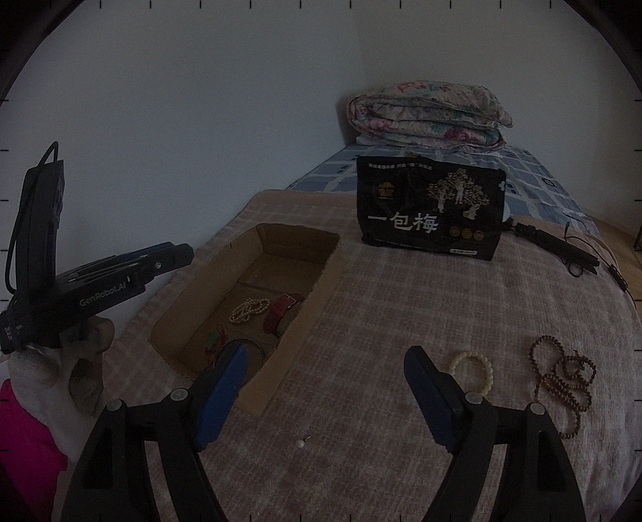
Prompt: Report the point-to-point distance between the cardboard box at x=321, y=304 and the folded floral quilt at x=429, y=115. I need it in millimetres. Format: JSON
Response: {"value_mm": 996}

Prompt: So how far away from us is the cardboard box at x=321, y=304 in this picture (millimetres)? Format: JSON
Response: {"value_mm": 316}

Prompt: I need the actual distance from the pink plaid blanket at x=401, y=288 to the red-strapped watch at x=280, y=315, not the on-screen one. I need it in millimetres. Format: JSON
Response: {"value_mm": 173}

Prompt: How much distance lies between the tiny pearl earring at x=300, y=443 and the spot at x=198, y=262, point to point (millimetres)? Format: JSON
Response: {"value_mm": 403}

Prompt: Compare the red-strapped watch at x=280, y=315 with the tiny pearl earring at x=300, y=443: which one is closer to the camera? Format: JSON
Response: {"value": "tiny pearl earring"}

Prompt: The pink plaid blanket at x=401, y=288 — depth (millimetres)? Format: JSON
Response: {"value_mm": 332}

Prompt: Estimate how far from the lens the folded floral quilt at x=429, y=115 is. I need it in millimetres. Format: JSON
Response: {"value_mm": 813}

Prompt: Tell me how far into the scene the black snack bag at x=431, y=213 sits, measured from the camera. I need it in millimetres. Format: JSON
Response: {"value_mm": 345}

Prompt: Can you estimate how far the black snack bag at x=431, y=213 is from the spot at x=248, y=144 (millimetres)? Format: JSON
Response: {"value_mm": 504}

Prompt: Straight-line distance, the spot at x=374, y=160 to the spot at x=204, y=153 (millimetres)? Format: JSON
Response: {"value_mm": 383}

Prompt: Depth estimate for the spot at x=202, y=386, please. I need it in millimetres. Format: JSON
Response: {"value_mm": 76}

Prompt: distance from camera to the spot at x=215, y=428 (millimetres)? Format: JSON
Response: {"value_mm": 68}

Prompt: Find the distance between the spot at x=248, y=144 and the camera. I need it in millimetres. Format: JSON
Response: {"value_mm": 571}

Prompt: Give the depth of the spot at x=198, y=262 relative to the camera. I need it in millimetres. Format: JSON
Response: {"value_mm": 463}

